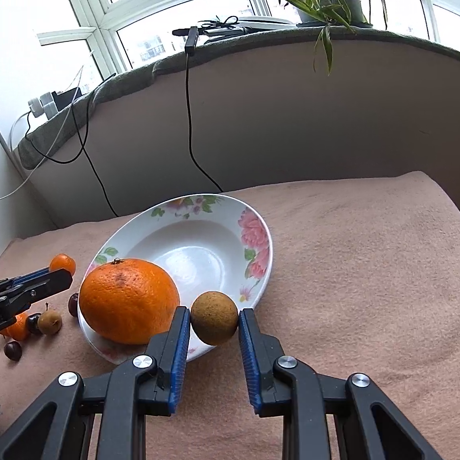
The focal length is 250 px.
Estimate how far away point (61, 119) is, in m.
0.377
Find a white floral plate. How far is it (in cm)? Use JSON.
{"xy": [256, 235], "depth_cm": 19.4}
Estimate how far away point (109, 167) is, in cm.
44.2
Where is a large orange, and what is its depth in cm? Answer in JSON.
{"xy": [129, 299], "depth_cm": 14.1}
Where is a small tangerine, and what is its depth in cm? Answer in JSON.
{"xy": [63, 263], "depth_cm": 18.6}
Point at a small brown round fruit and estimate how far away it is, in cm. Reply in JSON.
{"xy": [214, 323], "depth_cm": 11.2}
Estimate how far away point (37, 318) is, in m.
0.225
